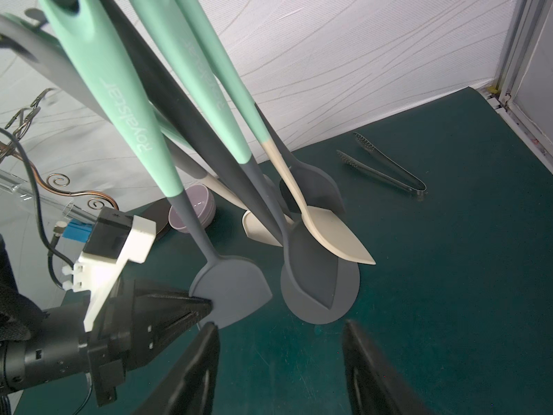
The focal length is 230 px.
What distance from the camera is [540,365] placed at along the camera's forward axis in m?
0.26

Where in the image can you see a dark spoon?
(307,273)

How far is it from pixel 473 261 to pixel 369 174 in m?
0.21

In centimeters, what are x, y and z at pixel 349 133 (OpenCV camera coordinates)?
(17.3, -16.4, 54.8)

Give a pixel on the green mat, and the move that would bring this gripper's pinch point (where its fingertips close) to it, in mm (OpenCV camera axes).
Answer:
[476, 250], offset (289, 10, 242)

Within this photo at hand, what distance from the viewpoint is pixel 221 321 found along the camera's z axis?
0.891 ft

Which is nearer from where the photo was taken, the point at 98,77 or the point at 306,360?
the point at 98,77

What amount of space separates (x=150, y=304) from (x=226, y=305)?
0.08 m

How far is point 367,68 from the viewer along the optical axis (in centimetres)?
44.4

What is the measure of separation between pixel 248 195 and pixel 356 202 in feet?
1.05

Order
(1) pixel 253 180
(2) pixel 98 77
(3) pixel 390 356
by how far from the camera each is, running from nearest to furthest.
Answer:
(2) pixel 98 77
(1) pixel 253 180
(3) pixel 390 356

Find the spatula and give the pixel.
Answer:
(231, 288)

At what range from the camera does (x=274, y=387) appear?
0.36m

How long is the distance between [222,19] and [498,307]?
0.56 m

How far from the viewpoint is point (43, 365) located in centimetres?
19.3

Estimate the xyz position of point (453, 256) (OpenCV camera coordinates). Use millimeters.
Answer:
(262, 67, 346)

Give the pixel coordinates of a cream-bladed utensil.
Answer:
(336, 243)

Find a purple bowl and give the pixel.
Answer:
(203, 201)

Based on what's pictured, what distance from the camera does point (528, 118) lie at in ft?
1.36

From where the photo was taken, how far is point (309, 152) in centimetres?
57.0

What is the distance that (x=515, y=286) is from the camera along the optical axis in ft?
0.99

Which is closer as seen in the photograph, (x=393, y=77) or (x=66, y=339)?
(x=66, y=339)
